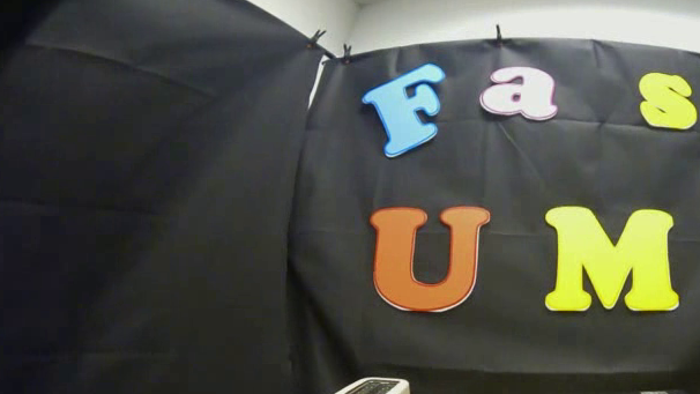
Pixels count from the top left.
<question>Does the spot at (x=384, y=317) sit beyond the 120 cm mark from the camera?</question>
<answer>no</answer>
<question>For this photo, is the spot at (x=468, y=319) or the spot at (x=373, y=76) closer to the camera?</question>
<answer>spot at (x=468, y=319)</answer>
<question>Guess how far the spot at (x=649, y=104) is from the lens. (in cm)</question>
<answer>77.9</answer>
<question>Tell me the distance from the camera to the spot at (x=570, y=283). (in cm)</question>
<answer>67.8</answer>
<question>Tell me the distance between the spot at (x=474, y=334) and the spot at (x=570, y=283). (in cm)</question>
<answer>25.7</answer>
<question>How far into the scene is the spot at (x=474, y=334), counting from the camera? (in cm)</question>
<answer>72.5</answer>
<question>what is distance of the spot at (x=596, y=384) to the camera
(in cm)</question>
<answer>54.3</answer>
